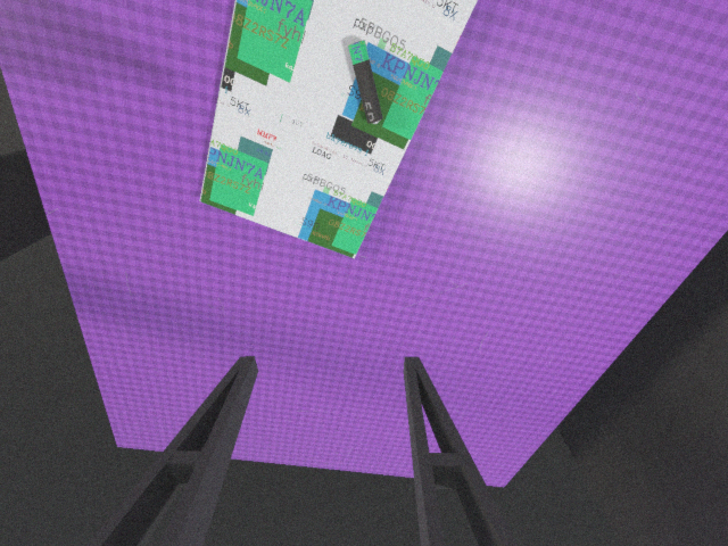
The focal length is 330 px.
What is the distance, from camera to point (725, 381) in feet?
1.289

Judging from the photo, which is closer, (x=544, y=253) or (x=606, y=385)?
(x=544, y=253)

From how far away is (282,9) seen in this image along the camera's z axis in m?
0.190

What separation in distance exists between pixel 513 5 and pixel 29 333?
172.7cm

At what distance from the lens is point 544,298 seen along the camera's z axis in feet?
1.026

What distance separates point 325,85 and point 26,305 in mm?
1513

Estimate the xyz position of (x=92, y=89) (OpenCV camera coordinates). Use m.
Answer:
(-0.179, -0.121, 0.218)

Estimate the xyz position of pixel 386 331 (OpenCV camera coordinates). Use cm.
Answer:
(2.2, 5.9, 33.3)

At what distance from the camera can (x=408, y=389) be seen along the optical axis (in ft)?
0.244

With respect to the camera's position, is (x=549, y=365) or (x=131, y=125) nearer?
(x=131, y=125)

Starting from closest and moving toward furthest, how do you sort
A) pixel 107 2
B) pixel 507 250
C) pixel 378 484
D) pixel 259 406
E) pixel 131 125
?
pixel 107 2, pixel 131 125, pixel 507 250, pixel 259 406, pixel 378 484

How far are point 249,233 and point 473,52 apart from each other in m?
0.206

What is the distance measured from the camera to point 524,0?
196mm

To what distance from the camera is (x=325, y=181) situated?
0.796ft

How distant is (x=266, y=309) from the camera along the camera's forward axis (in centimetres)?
31.7

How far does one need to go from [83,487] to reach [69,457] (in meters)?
0.300

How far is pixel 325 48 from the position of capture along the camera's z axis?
20.0 centimetres
